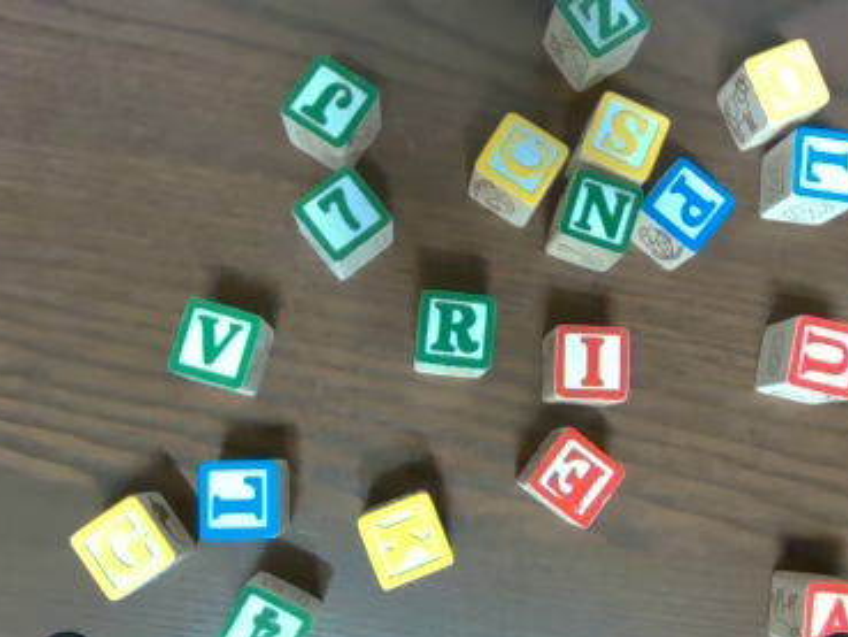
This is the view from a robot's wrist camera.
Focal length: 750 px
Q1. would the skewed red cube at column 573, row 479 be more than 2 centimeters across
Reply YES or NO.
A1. YES.

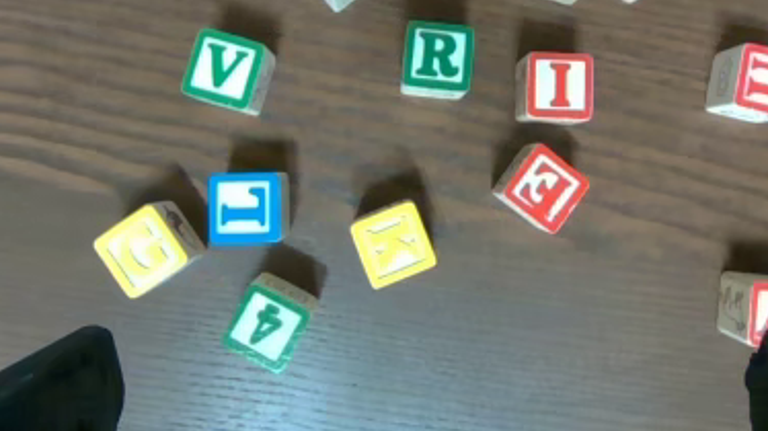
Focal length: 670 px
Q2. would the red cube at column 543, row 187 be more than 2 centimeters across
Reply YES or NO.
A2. YES.

